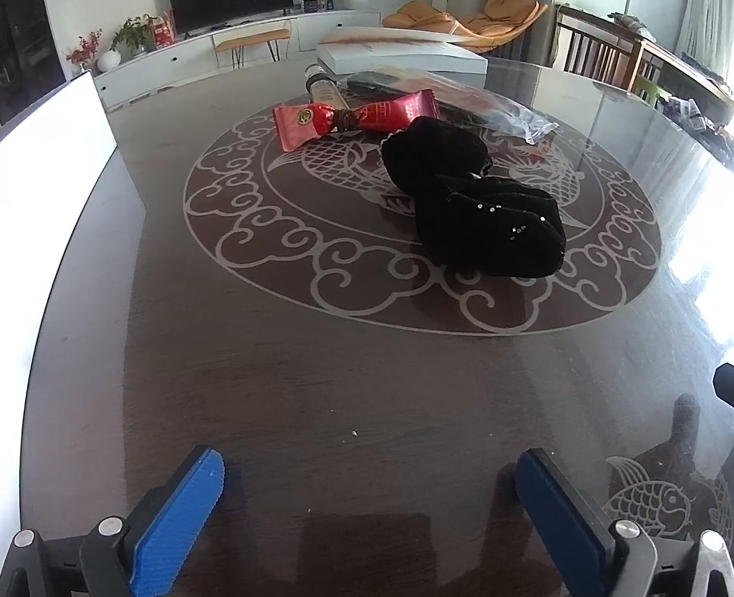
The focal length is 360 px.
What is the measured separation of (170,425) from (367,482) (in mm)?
81

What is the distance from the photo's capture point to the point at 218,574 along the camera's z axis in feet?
0.284

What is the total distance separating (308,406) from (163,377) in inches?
2.64

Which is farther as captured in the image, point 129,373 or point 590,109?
point 590,109

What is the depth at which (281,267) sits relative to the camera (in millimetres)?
173

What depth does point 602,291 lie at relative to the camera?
0.167 meters

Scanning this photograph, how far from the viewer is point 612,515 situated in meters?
0.095

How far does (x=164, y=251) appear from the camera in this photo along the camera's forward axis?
0.186 meters

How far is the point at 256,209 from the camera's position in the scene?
0.671 ft

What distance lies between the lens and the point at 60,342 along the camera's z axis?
0.482 ft

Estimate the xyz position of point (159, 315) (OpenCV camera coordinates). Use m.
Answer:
(-0.102, 0.005, 0.156)

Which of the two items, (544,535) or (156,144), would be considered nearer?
(544,535)

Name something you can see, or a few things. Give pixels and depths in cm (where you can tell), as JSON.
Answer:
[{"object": "small bottle", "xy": [324, 87], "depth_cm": 30.8}, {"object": "red wrapper", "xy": [352, 117], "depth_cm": 25.1}, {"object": "big dark glass-topped table", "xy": [317, 390]}]

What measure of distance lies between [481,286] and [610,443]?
0.306 ft

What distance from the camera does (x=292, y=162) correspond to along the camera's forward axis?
0.789 ft

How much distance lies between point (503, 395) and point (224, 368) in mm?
114

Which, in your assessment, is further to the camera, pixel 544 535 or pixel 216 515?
pixel 216 515

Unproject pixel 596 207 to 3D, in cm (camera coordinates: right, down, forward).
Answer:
(16.6, -7.3, 21.9)
